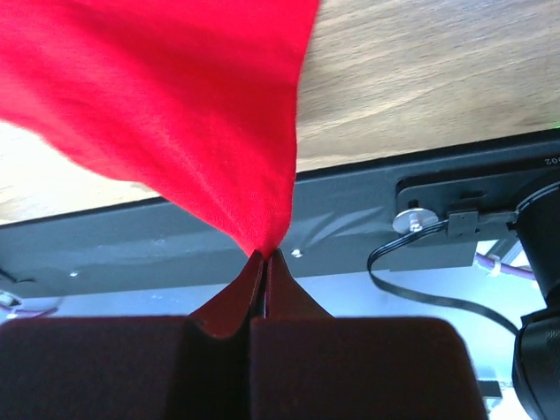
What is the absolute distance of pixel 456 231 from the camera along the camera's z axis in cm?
24.4

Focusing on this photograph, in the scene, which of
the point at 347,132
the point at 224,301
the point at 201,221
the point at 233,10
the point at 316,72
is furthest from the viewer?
the point at 201,221

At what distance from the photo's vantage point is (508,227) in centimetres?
22.3

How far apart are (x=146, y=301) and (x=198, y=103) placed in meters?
0.314

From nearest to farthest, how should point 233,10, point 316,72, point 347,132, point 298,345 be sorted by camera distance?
point 298,345, point 233,10, point 316,72, point 347,132

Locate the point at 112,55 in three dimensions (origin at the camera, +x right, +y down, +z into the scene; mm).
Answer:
(-78, -72, 161)

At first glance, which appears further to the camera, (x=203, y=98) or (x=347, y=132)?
(x=347, y=132)

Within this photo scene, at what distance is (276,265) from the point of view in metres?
0.122

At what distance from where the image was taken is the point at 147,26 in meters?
0.155

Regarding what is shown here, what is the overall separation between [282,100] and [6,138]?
0.183 m

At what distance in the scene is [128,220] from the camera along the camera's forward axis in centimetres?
28.0

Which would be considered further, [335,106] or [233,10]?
[335,106]

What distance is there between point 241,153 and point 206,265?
18.1 centimetres

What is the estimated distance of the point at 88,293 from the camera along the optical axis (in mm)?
404

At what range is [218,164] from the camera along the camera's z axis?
0.176m

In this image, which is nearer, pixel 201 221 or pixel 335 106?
pixel 335 106

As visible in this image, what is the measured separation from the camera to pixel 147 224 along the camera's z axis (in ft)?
0.925

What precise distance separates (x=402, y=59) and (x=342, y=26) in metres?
0.032

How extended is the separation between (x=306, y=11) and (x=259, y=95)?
0.042 metres

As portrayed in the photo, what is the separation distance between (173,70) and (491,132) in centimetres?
16.8

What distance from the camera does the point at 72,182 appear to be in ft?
0.817

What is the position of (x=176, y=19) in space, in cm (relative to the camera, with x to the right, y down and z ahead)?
(-4.5, -8.3, 15.1)

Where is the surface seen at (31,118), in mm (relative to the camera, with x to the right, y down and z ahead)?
(-141, -52, 195)
